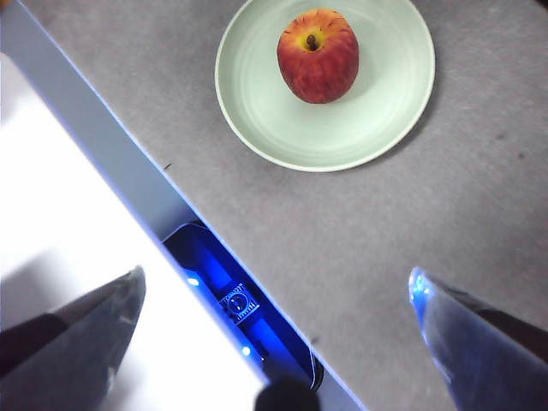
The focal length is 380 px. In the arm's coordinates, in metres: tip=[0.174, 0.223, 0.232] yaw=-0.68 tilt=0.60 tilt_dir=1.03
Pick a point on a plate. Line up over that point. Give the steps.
Plate: at (377, 112)
Spot straight below the gripper: (301, 285)
Error right in the image ≈ 0.072 m
Error up in the image ≈ 0.162 m
Image right, in the arm's axes = (cos(yaw), sin(yaw)) = (cos(-0.68), sin(-0.68)) = (0.778, -0.629)
Image up, in the arm's axes = (-sin(yaw), cos(yaw)) = (0.629, 0.778)
Move = error right × image right + error up × image up = 0.072 × (0.778, -0.629) + 0.162 × (0.629, 0.778) = (0.158, 0.081) m
Goal = tip + move = (0.174, 0.223) + (0.158, 0.081) = (0.332, 0.304) m
Length of the move = √(0.158² + 0.081²) = 0.178 m
Lined up already (within 0.02 m)? 0.178 ≥ 0.02, so no
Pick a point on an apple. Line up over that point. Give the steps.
Apple: at (317, 56)
Spot straight below the gripper: (301, 285)
Error right in the image ≈ 0.015 m
Error up in the image ≈ 0.180 m
Image right, in the arm's axes = (cos(yaw), sin(yaw)) = (cos(-0.68), sin(-0.68)) = (0.778, -0.629)
Image up, in the arm's axes = (-sin(yaw), cos(yaw)) = (0.629, 0.778)
Move = error right × image right + error up × image up = 0.015 × (0.778, -0.629) + 0.180 × (0.629, 0.778) = (0.125, 0.131) m
Goal = tip + move = (0.174, 0.223) + (0.125, 0.131) = (0.299, 0.354) m
Length of the move = √(0.125² + 0.131²) = 0.181 m
Lined up already (within 0.02 m)? 0.181 ≥ 0.02, so no
